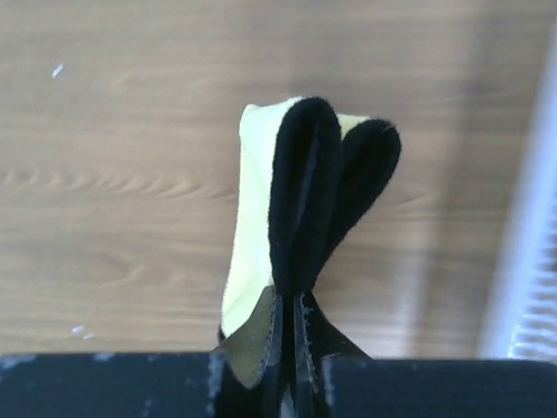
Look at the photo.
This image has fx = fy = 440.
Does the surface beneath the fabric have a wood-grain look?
Yes, it has a brown wood-grain pattern.
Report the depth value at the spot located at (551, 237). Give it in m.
Approximately 0.286 m
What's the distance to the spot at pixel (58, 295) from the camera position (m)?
Approximately 0.382 m
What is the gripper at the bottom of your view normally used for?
Grasping and holding things
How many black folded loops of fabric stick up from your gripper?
There are two black loops.
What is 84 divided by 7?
Twelve
